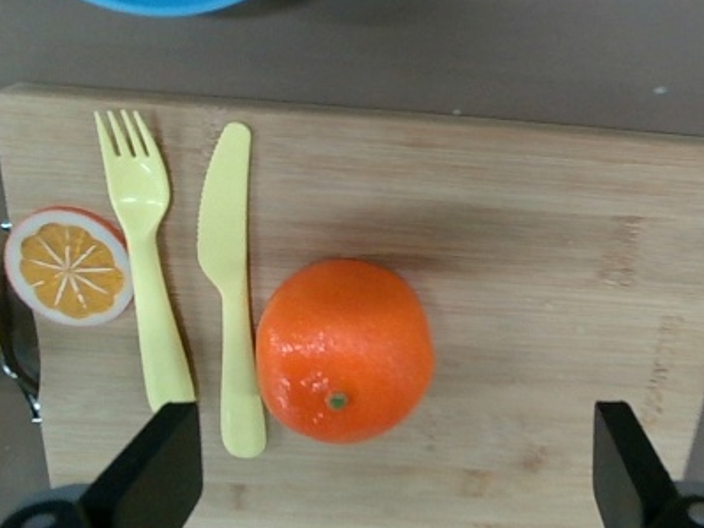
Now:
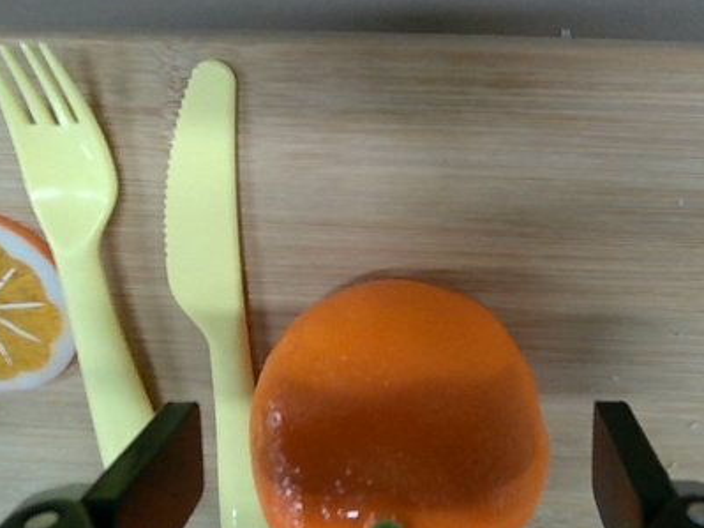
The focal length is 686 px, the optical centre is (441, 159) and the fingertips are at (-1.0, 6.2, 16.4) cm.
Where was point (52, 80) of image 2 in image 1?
[136, 131]
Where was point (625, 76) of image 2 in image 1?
[488, 144]
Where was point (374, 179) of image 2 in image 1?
[334, 197]
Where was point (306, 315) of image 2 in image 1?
[290, 279]
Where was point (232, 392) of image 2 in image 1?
[235, 328]
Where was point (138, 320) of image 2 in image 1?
[174, 281]
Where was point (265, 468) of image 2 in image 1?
[265, 365]
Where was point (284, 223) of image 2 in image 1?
[276, 222]
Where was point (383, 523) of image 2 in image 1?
[336, 397]
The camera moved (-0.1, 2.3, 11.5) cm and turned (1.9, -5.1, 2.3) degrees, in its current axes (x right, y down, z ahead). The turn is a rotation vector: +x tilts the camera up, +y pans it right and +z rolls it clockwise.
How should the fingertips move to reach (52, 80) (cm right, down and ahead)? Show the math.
Match in image 1: (136, 131)
Lens distortion: small
Corrected for the turn = (136, 131) rotated by (-1.9, 5.1, -2.3) degrees = (206, 165)
Parallax in x = 206 − 52 = 154 px
Pixels from centre = 206 − 441 = -235 px
Depth = (focal length × move right − pixels from centre × move ahead) ÷ parallax = (686 × (-0.1) − (-235) × 11.5) ÷ 154 = (-68.6 − (-2702.5)) ÷ 154 = 2633.9 ÷ 154 = 17.1 cm
Right of the camera = (x − centre x) × depth ÷ focal length = (52 − 441) × 17.1 ÷ 686 = -9.7 cm
Down from the camera = (y − centre y) × depth ÷ focal length = (80 − 159) × 17.1 ÷ 686 = -2.0 cm
Offset = (right, down, depth) − fingertips = (-9.7, -2.0, 17.1) − (-1.0, 6.2, 16.4) = (-8.7, -8.2, 0.7) cm
Between the fingers? no
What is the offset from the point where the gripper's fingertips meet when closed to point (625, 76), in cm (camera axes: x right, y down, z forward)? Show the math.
Match in image 1: (488, 144)
Lens distortion: small
Corrected for the turn = (488, 144) rotated by (-1.9, 5.1, -2.3) degrees = (550, 164)
Parallax in y = 164 − 76 = 88 px
Pixels from centre = 164 − 159 = 5 px
Depth = (focal length × move down − pixels from centre × move ahead) ÷ parallax = (686 × 2.3 − 5 × 11.5) ÷ 88 = (1577.8 − 57.5) ÷ 88 = 1520.3 ÷ 88 = 17.3 cm
Right of the camera = (x − centre x) × depth ÷ focal length = (625 − 441) × 17.3 ÷ 686 = 4.6 cm
Down from the camera = (y − centre y) × depth ÷ focal length = (76 − 159) × 17.3 ÷ 686 = -2.1 cm
Offset = (right, down, depth) − fingertips = (4.6, -2.1, 17.3) − (-1.0, 6.2, 16.4) = (5.6, -8.3, 0.9) cm
Between the fingers? no
